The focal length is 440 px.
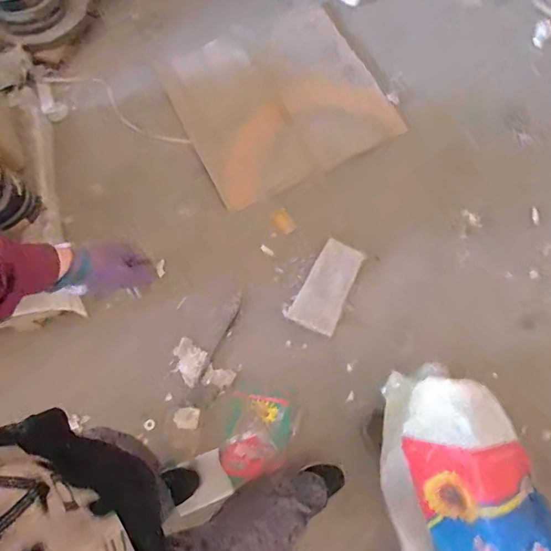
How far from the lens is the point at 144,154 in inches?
63.22

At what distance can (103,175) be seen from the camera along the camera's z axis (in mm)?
1591

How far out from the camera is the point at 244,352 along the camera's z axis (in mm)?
1356

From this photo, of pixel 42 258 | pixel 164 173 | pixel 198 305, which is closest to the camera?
pixel 42 258

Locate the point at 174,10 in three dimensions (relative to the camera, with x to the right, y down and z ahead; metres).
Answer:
(-0.422, -1.108, 1.833)

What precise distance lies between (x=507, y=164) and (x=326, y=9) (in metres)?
1.026

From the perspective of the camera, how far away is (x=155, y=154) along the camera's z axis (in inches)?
63.31

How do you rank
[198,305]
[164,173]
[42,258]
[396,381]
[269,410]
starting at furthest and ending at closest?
[164,173]
[198,305]
[269,410]
[396,381]
[42,258]

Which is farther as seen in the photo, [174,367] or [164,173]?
[164,173]

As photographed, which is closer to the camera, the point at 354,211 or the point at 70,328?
the point at 70,328

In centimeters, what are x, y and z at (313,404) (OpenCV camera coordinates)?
(11.1, 37.8, 128.6)

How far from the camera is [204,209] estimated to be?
1554mm

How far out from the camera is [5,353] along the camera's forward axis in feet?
4.461

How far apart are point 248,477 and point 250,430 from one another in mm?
123

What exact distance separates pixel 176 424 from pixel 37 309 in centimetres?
52.6

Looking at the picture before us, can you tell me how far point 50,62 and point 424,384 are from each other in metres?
1.821

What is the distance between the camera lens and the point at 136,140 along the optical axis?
161.2cm

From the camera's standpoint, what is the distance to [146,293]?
56.07 inches

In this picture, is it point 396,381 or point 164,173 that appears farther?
point 164,173

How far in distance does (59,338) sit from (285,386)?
73.5cm

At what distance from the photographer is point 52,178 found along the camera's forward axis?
1572mm

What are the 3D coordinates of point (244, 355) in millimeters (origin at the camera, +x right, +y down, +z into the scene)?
(-95, 248, 1354)

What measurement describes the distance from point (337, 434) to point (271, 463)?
201 mm
